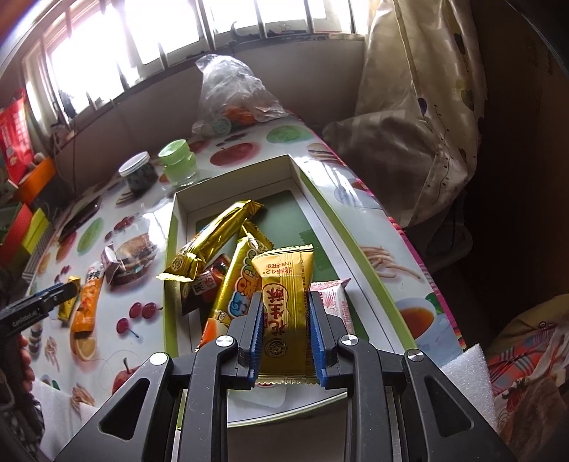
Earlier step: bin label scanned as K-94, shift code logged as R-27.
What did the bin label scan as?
It scanned as K-94
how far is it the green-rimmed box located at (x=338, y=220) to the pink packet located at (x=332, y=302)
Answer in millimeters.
65 mm
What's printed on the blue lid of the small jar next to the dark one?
That jar's lid is green, not blue, and I can't make out any print on it.
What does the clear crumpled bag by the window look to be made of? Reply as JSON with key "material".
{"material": "plastic"}
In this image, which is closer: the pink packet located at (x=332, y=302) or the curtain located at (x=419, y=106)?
The pink packet
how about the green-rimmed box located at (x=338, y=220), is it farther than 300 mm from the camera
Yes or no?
No
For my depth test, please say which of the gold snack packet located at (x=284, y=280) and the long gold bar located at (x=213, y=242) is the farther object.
The long gold bar
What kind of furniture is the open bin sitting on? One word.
Table
